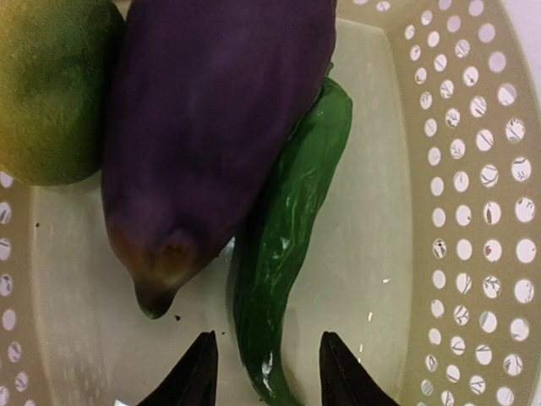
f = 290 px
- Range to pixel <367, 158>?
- approximately 5.4 inches
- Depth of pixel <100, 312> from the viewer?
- approximately 4.2 inches
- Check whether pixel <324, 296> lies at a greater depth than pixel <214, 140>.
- yes
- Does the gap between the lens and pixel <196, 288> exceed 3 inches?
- yes
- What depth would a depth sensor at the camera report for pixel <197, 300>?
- approximately 4.5 inches
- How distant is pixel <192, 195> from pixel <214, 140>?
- approximately 0.6 inches
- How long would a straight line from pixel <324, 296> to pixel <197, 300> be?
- approximately 2.2 inches
